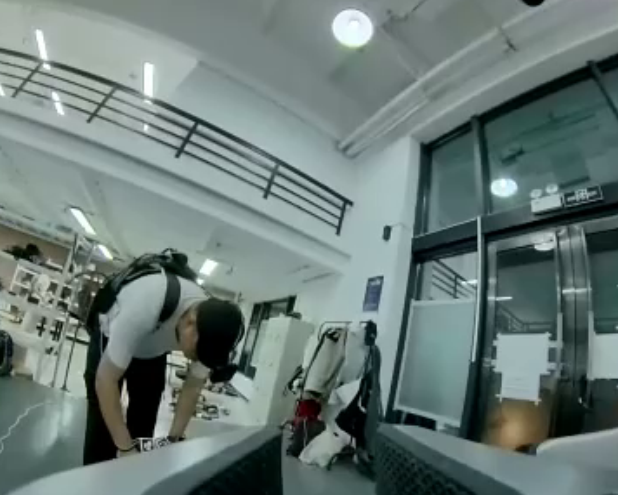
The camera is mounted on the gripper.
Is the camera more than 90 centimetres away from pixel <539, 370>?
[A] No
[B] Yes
B
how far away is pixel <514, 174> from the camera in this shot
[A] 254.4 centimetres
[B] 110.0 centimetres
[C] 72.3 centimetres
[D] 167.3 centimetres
A
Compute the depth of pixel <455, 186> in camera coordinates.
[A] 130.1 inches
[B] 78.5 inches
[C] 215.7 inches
A
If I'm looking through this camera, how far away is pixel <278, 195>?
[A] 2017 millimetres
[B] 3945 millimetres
B
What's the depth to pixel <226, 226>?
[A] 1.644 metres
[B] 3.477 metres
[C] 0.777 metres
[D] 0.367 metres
B
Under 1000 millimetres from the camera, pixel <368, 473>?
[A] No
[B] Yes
A
